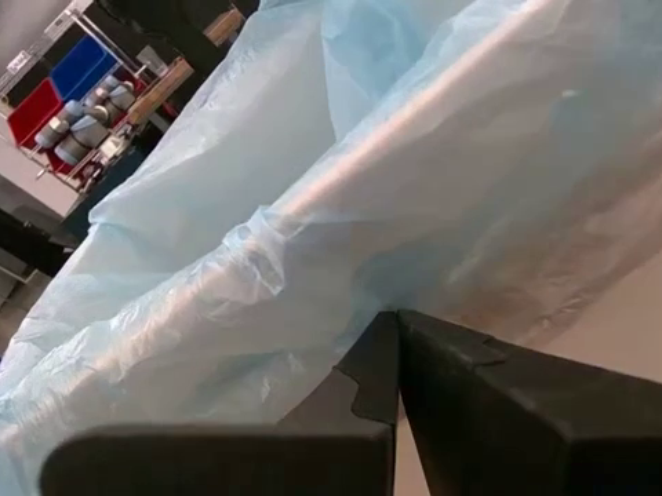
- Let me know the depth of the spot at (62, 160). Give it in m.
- 2.395 metres
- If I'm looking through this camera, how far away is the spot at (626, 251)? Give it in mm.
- 116 millimetres
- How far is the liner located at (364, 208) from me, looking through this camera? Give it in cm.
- 9.3 centimetres
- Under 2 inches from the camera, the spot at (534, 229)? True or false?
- false
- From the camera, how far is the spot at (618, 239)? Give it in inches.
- 4.5 inches
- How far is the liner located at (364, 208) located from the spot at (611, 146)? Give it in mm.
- 61 millimetres
